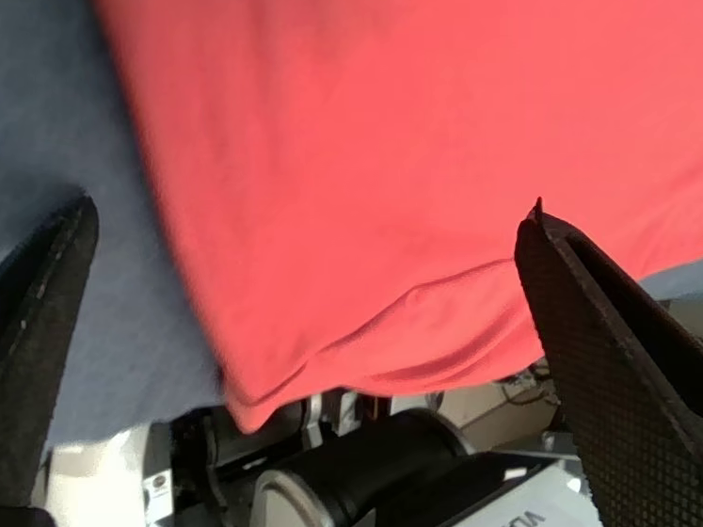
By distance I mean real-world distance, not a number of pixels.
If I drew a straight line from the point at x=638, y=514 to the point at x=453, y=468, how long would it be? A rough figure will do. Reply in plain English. Roughly 17 inches.
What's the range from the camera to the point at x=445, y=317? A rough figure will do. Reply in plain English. About 9 inches from the camera.
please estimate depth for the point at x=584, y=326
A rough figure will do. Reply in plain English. Its depth is about 4 inches.
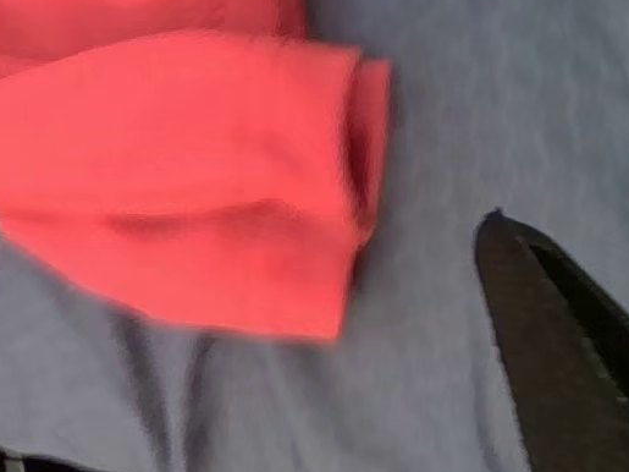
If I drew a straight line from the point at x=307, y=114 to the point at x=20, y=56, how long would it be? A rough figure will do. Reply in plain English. Roughly 3 inches.
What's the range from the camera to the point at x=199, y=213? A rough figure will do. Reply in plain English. About 7 inches from the camera.
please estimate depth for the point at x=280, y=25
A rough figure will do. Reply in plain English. Its depth is about 7 inches.
